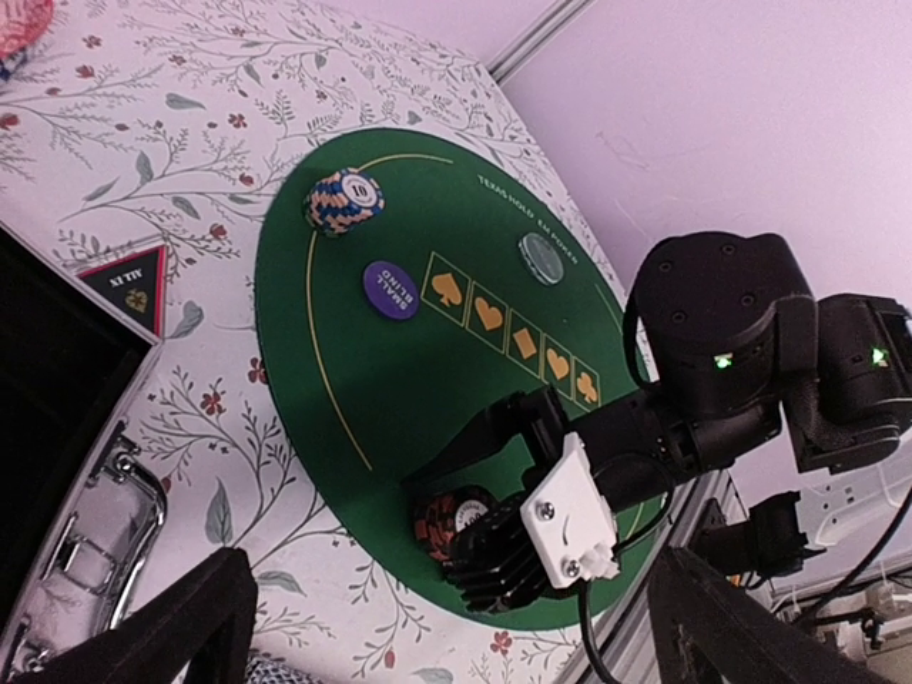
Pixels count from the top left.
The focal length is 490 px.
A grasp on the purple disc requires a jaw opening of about 0.048 meters.
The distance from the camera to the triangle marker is 0.217 meters.
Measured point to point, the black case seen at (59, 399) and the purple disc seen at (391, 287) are 0.230 meters apart.
